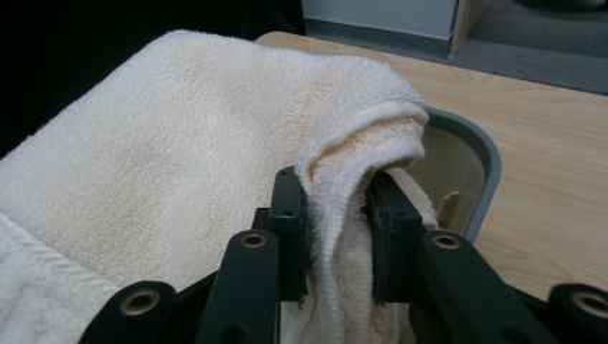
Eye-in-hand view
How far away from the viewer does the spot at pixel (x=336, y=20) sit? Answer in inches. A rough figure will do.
Around 56 inches.
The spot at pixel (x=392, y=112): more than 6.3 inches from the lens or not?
No.
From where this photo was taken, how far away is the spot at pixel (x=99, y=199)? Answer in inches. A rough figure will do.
Approximately 4 inches.
